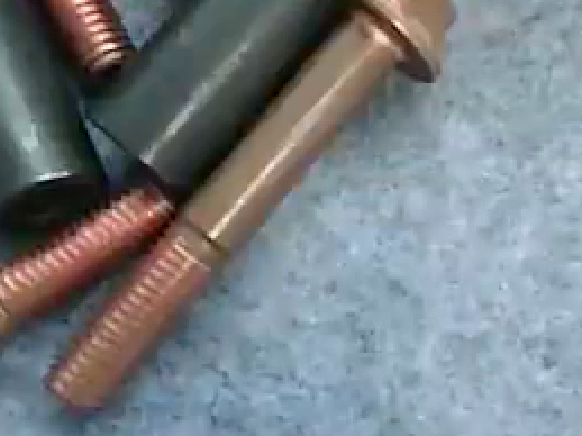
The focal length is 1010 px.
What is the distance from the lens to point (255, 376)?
0.143m

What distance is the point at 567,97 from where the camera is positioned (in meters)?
0.144

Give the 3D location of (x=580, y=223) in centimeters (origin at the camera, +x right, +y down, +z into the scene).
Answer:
(4.1, 0.1, 14.0)

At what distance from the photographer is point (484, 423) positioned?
136 millimetres

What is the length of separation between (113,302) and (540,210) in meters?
0.060

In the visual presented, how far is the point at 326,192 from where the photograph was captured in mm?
147

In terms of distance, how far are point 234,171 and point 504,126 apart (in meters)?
0.039

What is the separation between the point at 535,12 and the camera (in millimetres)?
146

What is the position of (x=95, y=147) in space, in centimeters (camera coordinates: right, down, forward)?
(-2.6, -0.9, 14.5)

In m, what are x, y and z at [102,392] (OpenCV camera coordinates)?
(-0.025, 0.023, 0.139)

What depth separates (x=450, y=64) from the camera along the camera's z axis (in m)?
0.148

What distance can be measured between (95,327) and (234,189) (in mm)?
26

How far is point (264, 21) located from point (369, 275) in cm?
3.7

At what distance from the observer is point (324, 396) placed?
0.462 ft

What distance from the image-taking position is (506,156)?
144mm

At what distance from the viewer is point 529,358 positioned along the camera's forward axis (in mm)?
137

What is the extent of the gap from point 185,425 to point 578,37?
7.9 cm

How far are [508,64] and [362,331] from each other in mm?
44
